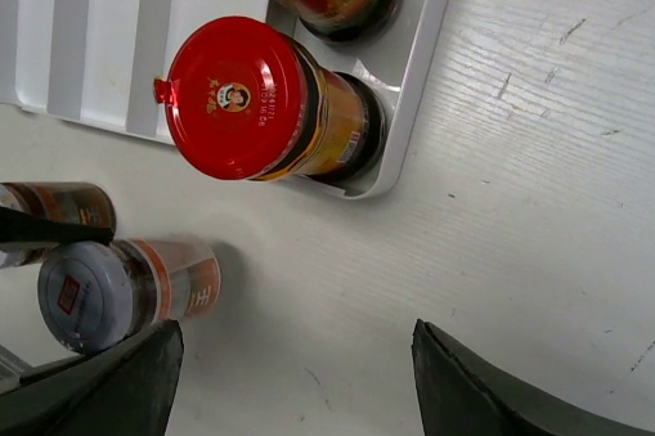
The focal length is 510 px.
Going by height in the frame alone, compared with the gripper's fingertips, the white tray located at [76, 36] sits higher.
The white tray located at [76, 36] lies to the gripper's left.
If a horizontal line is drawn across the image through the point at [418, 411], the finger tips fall above it.
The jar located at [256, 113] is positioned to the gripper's left.
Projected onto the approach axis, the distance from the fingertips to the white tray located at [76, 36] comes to 12 inches.
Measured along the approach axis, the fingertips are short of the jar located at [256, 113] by 4 inches.
